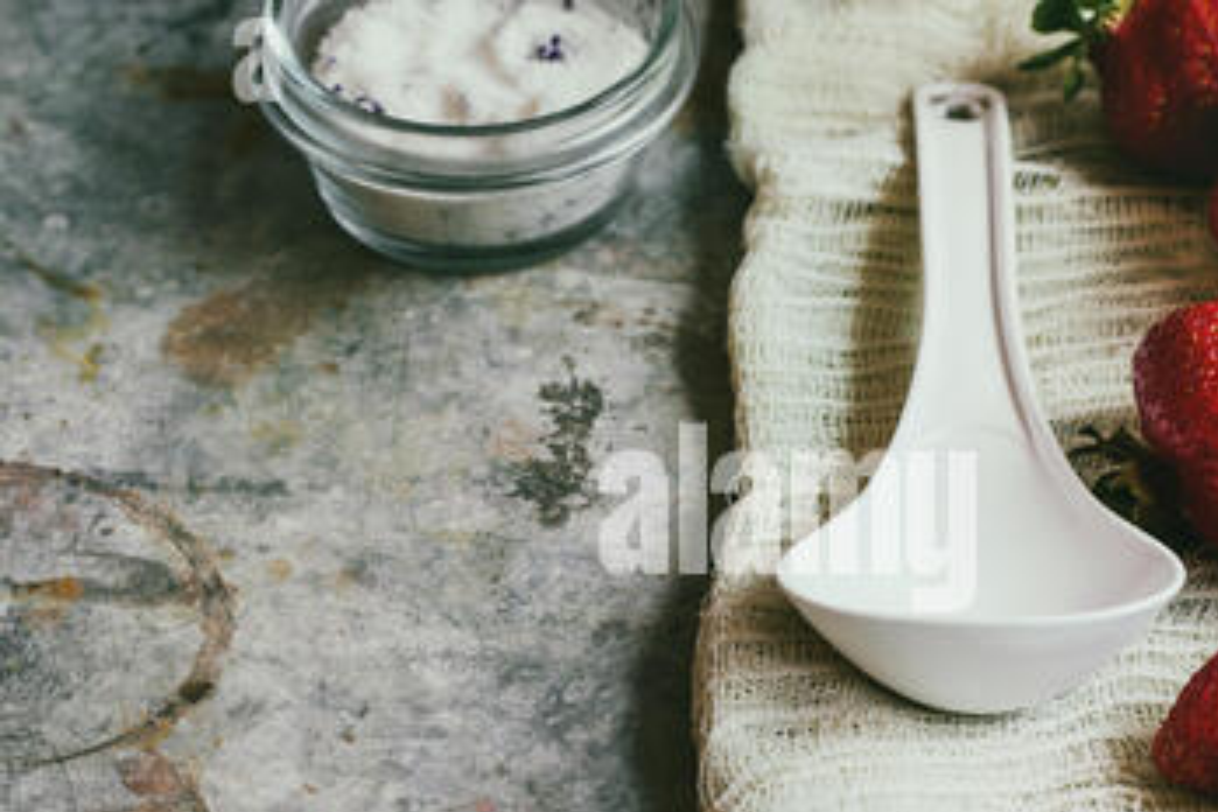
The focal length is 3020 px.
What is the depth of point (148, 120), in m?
0.58
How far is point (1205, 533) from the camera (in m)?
0.50
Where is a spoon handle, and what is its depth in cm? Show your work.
Position in the image: (967, 271)
Endpoints: (964, 85), (971, 428)
Size in the image = √((971 − 964)² + (428 − 85)²) = 343 px
Real size ≈ 6.0 cm
Depth = focal length × real size ÷ size in the image = 3020 × 6.0 ÷ 343 = 52.8 cm
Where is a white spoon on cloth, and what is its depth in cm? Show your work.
Position in the image: (974, 477)
Endpoints: (960, 85), (988, 708)
Size in the image = √((988 − 960)² + (708 − 85)²) = 624 px
Real size ≈ 10.2 cm
Depth = focal length × real size ÷ size in the image = 3020 × 10.2 ÷ 624 = 49.4 cm
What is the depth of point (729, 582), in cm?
49.5
